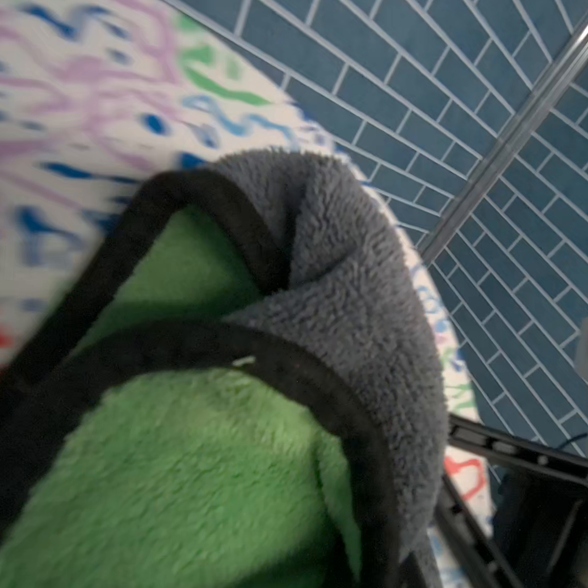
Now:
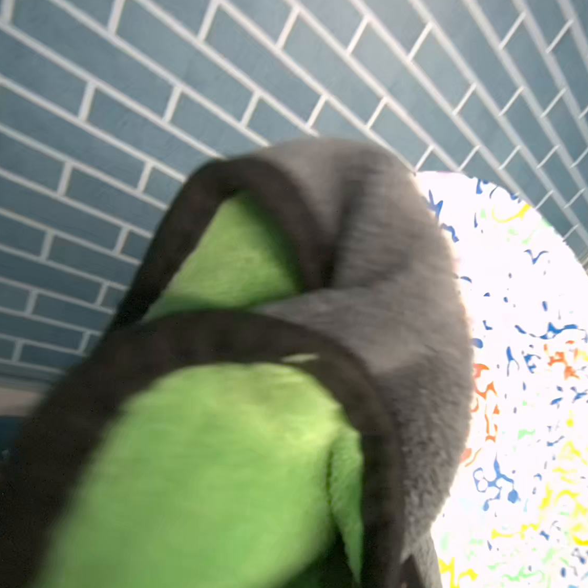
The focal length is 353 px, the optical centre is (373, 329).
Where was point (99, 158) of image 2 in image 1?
out of view
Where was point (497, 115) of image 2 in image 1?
out of view
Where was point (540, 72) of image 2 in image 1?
out of view
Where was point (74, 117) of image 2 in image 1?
out of view
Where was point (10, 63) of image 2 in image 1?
out of view
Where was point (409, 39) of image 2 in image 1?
out of view
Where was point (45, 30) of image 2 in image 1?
out of view
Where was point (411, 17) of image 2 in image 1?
out of view
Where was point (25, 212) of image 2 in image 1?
out of view
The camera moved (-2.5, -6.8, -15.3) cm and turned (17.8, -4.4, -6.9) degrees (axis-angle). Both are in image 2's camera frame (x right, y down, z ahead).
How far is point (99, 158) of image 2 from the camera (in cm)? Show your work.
In image 1: out of view, so can't triangulate
Depth by eye ≈ 36.0 cm
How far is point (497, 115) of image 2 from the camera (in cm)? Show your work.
In image 1: out of view, so can't triangulate
Depth by eye ≈ 50.5 cm
